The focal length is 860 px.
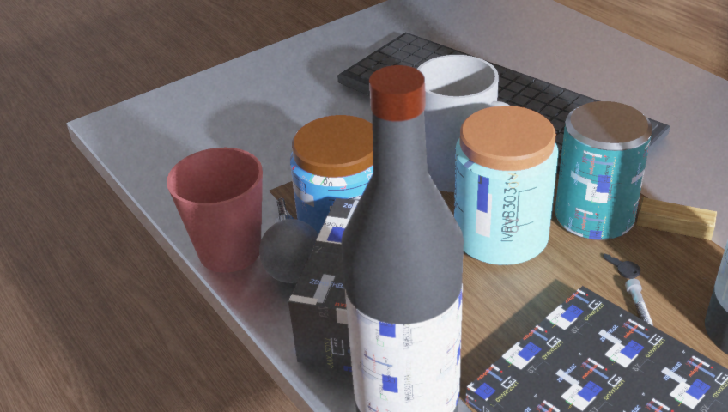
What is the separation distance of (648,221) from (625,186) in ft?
0.220

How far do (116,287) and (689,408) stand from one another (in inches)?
56.35

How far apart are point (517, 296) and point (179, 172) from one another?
31.8 cm

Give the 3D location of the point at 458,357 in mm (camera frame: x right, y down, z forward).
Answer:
(64, 103, 585)

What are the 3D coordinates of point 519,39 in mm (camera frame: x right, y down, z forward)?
(198, -211, 1100)

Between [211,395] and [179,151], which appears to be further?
[211,395]

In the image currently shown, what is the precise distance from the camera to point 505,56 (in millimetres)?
1070

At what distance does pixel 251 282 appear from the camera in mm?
781

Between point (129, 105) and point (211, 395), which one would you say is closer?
point (129, 105)

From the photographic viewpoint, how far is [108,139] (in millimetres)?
972

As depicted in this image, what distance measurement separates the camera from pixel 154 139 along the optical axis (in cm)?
96.7

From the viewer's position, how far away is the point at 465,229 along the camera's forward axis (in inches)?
30.38

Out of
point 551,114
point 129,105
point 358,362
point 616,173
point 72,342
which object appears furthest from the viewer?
point 72,342

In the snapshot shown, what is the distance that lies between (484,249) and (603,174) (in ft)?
0.397

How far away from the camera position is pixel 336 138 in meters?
0.783

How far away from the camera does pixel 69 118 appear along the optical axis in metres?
2.362

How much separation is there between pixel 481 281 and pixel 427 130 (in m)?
0.161

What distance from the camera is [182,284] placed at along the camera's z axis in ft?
6.019

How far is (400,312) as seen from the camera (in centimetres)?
52.4

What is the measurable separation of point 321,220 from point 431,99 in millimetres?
153

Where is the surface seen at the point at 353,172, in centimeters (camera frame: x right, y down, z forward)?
(-0.9, -2.9, 76.0)

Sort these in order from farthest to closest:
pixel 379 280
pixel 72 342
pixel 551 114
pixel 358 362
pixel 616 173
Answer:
1. pixel 72 342
2. pixel 551 114
3. pixel 616 173
4. pixel 358 362
5. pixel 379 280

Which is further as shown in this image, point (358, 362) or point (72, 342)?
point (72, 342)
